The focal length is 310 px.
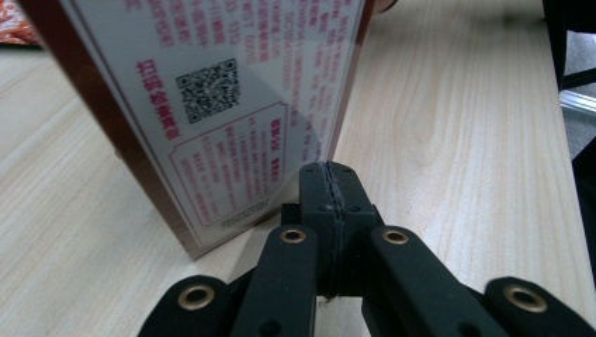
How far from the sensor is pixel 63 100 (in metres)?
0.138

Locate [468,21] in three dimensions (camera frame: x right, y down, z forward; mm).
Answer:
(113, -96, 199)

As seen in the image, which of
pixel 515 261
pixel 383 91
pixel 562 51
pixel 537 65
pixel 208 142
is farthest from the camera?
pixel 562 51

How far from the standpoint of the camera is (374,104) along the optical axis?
0.495 ft

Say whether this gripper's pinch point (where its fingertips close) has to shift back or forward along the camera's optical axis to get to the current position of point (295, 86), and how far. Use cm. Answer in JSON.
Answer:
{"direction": "back", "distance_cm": 4.1}

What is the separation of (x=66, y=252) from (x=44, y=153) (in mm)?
46

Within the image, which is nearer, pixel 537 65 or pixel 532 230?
pixel 532 230

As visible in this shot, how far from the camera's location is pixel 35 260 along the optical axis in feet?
0.331

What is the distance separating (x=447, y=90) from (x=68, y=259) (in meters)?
0.183

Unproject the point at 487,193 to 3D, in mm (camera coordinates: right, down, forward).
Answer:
(81, 11, 129)

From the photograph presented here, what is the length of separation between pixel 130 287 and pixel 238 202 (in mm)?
46

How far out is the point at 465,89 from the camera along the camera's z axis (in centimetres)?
16.3

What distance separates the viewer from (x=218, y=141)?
7.0cm

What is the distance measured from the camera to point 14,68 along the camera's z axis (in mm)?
146

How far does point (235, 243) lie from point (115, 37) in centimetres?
8.1

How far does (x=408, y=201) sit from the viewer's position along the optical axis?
123 mm

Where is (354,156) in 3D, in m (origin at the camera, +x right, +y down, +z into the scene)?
(0.026, -0.005, 0.133)

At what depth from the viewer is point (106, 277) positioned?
0.327ft

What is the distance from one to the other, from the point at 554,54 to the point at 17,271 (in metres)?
0.300

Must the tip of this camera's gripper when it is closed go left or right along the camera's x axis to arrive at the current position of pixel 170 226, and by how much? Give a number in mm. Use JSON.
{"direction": "left", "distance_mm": 45}

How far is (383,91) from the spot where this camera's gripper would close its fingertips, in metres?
0.072

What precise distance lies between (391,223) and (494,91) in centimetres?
10.5

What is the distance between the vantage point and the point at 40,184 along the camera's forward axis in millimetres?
115

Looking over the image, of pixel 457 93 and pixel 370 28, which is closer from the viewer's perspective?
pixel 457 93

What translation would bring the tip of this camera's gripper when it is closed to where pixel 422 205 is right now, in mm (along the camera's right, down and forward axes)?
(40, 9, 10)

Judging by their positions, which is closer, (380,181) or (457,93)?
(380,181)

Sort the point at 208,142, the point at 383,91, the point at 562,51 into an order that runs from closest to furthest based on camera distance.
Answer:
the point at 208,142, the point at 383,91, the point at 562,51
